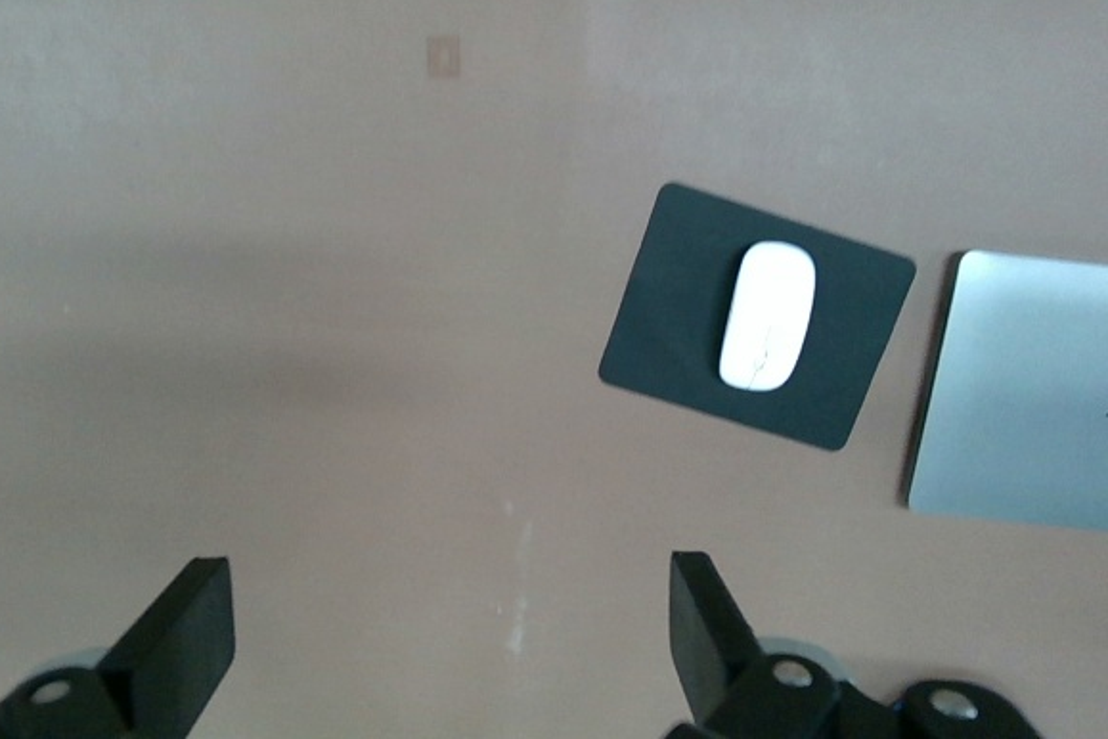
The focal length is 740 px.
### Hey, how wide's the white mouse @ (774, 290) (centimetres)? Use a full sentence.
The real width of the white mouse @ (774, 290) is roughly 5.8 cm.

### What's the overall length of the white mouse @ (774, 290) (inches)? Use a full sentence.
At full length, the white mouse @ (774, 290) measures close to 4.4 in.

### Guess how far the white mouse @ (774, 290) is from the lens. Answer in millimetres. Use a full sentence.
The white mouse @ (774, 290) lies at roughly 544 mm from the camera.

